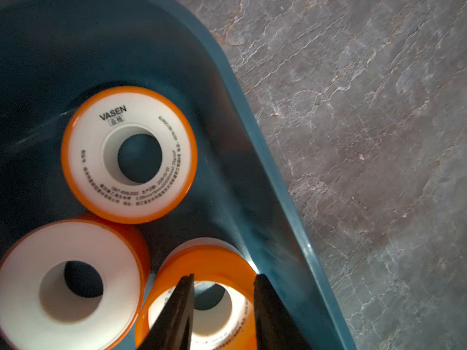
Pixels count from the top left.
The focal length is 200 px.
Measured from the gripper's fingertips, the closer of the storage box at (279, 194) and the plain-faced roll at (67, 284) is the storage box.
The horizontal direction the labelled roll at (128, 154) must move in the image to reach the storage box at (279, 194) is right.
Sliding the labelled roll at (128, 154) over to the plain-faced roll at (67, 284) would move it in the image in this vertical direction: down.
Pushing the labelled roll at (128, 154) to the storage box at (279, 194) moves it, in depth from the camera, closer
